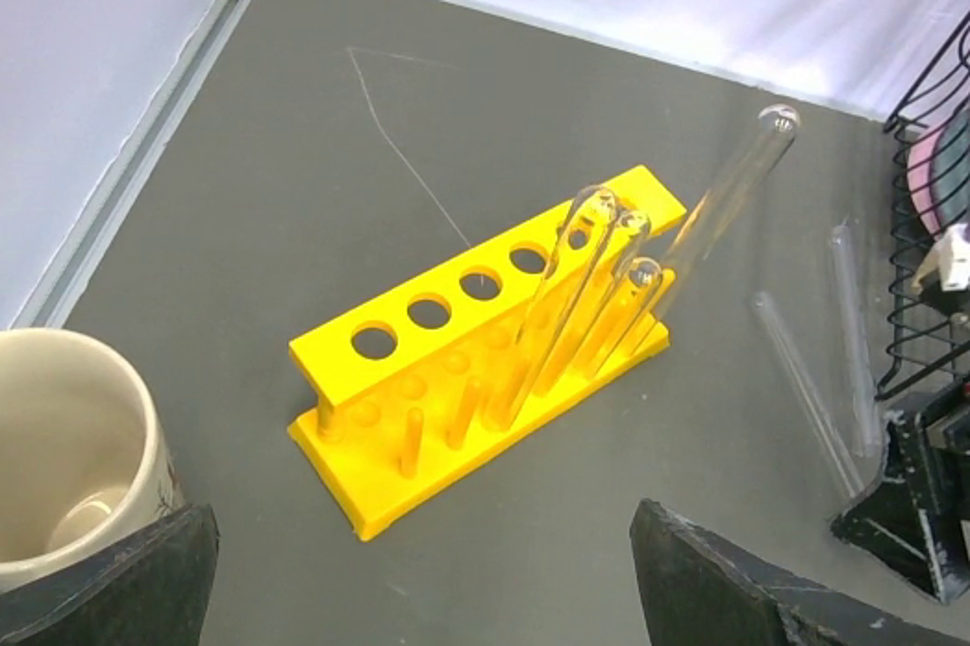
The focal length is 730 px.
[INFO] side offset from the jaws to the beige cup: Left 0.172 m
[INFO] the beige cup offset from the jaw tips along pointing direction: 0.105 m
